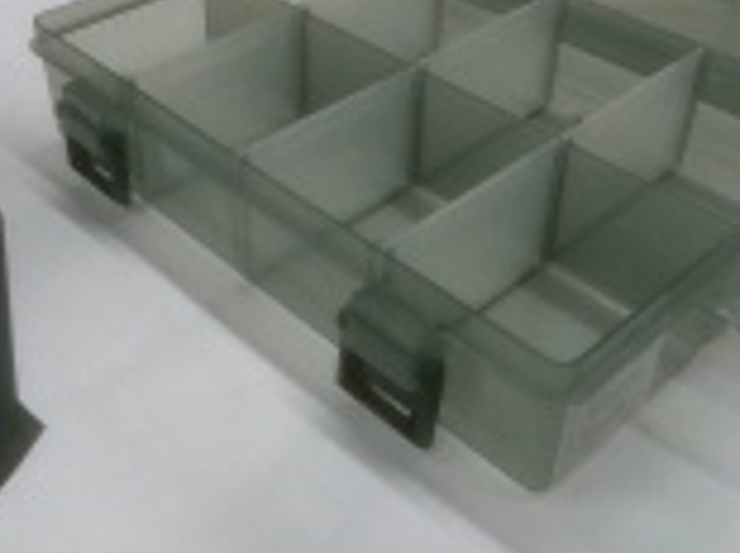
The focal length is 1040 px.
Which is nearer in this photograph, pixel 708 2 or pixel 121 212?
pixel 121 212

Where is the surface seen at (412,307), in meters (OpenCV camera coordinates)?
(0.008, 0.006, 0.215)

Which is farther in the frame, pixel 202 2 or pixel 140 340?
pixel 202 2

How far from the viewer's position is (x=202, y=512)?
221 mm

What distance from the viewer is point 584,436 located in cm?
22.0

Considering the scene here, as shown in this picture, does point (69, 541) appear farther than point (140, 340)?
No

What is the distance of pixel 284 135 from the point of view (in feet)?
0.84

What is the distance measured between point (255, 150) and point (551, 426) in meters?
0.10

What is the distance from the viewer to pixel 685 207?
23.7 centimetres

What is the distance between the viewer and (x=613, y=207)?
25.3cm

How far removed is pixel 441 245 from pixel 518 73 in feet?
0.32

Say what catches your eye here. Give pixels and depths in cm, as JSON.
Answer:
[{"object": "compartment box", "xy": [226, 202], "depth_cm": 25.7}]

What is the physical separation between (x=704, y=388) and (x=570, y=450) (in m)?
0.05

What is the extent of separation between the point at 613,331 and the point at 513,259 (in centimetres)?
6.3

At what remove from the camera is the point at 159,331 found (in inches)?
10.29

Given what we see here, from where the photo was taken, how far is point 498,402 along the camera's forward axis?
21.4cm

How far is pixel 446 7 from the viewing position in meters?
0.35

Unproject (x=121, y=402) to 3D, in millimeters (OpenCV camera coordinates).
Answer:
(-59, 30, 243)
